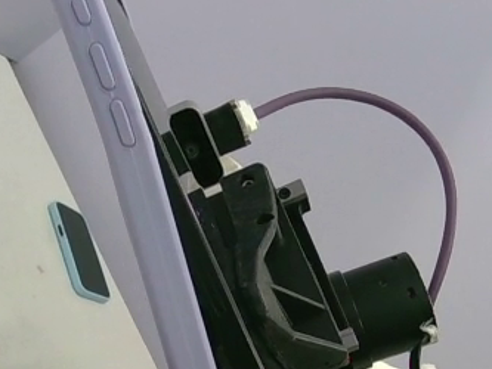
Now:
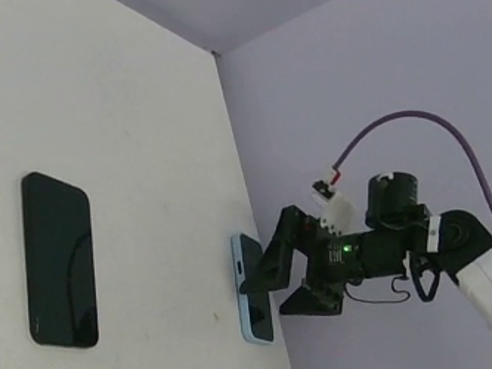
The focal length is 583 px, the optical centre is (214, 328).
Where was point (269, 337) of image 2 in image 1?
[105, 293]
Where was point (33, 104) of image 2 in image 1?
out of view
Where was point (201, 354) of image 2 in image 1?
[27, 299]
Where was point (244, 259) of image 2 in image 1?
[65, 224]
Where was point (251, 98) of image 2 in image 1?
[52, 92]
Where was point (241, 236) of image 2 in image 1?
[58, 205]
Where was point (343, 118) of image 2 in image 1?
hidden
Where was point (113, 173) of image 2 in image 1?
out of view
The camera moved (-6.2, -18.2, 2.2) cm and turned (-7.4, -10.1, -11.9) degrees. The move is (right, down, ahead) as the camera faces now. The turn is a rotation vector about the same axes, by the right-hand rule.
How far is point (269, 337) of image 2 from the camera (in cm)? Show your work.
Same point in image 1: (105, 293)
Lens distortion: small
With the camera's turn undone = (105, 293) rotated by (7.4, 10.1, 11.9) degrees = (225, 207)
Parallax in y = 207 - 337 = -130 px
Pixels from centre = 207 - 328 = -121 px
Depth = (focal length × move down - pixels from centre × move ahead) / parallax = (583 × (-18.2) - (-121) × 2.2) / (-130) = (-10610.6 - (-266.2)) / (-130) = -10344.4 / (-130) = 79.6 cm
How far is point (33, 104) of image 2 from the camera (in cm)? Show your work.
Same point in image 1: out of view, so can't triangulate
Depth by eye ≈ 51.0 cm
